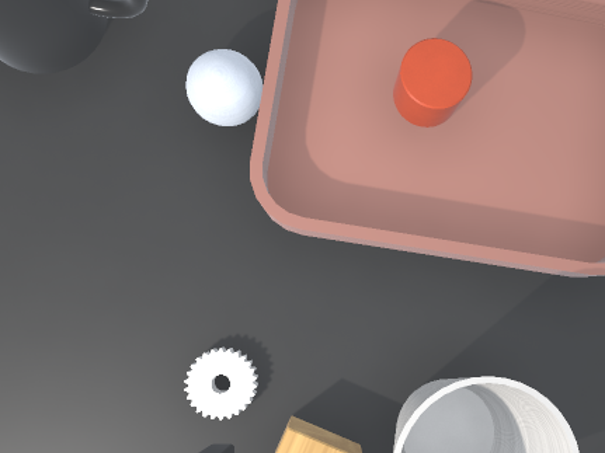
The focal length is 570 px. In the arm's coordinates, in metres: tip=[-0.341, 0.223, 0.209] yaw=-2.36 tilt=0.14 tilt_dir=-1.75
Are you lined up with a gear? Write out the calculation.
Gear: at (208, 390)
Spot straight below the gripper: (372, 362)
Gap right in the picture ~ -0.094 m
Gap up in the picture ~ -0.011 m
Picture right, in the arm's axes = (cos(yaw), sin(yaw)) = (cos(-2.36), sin(-2.36)) = (-0.710, -0.704)
Picture up, in the arm's axes = (-sin(yaw), cos(yaw)) = (0.704, -0.710)
Move = gap right * picture right + gap up * picture up = -0.094 * (-0.710, -0.704) + (-0.011) * (0.704, -0.710) = (0.059, 0.074) m
Target = tip + move = (-0.341, 0.223) + (0.059, 0.074) = (-0.282, 0.297) m
Distance to move = sqrt(0.059**2 + 0.074**2) = 0.095 m
Lined up (within 0.02 m)? 0.095 >= 0.02, so no
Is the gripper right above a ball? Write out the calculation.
Ball: at (223, 87)
Spot straight below the gripper: (372, 362)
Gap right in the picture ~ -0.080 m
Gap up in the picture ~ 0.154 m
Picture right, in the arm's axes = (cos(yaw), sin(yaw)) = (cos(-2.36), sin(-2.36)) = (-0.710, -0.704)
Picture up, in the arm's axes = (-sin(yaw), cos(yaw)) = (0.704, -0.710)
Move = gap right * picture right + gap up * picture up = -0.080 * (-0.710, -0.704) + 0.154 * (0.704, -0.710) = (0.165, -0.053) m
Target = tip + move = (-0.341, 0.223) + (0.165, -0.053) = (-0.176, 0.170) m
Distance to move = sqrt(0.165**2 + (-0.053)**2) = 0.173 m
Lined up (within 0.02 m)? 0.173 >= 0.02, so no
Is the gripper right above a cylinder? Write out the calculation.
Cylinder: at (431, 82)
Spot straight below the gripper: (372, 362)
Gap right in the picture ~ 0.035 m
Gap up in the picture ~ 0.160 m
Picture right, in the arm's axes = (cos(yaw), sin(yaw)) = (cos(-2.36), sin(-2.36)) = (-0.710, -0.704)
Picture up, in the arm's axes = (-sin(yaw), cos(yaw)) = (0.704, -0.710)
Move = gap right * picture right + gap up * picture up = 0.035 * (-0.710, -0.704) + 0.160 * (0.704, -0.710) = (0.088, -0.138) m
Target = tip + move = (-0.341, 0.223) + (0.088, -0.138) = (-0.253, 0.085) m
Distance to move = sqrt(0.088**2 + (-0.138)**2) = 0.164 m
Lined up (within 0.02 m)? 0.164 >= 0.02, so no
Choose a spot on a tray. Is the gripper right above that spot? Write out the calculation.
Tray: at (508, 145)
Spot straight below the gripper: (372, 362)
Gap right in the picture ~ 0.091 m
Gap up in the picture ~ 0.134 m
Picture right, in the arm's axes = (cos(yaw), sin(yaw)) = (cos(-2.36), sin(-2.36)) = (-0.710, -0.704)
Picture up, in the arm's axes = (-sin(yaw), cos(yaw)) = (0.704, -0.710)
Move = gap right * picture right + gap up * picture up = 0.091 * (-0.710, -0.704) + 0.134 * (0.704, -0.710) = (0.030, -0.159) m
Target = tip + move = (-0.341, 0.223) + (0.030, -0.159) = (-0.311, 0.064) m
Distance to move = sqrt(0.030**2 + (-0.159)**2) = 0.162 m
Lined up (within 0.02 m)? 0.162 >= 0.02, so no
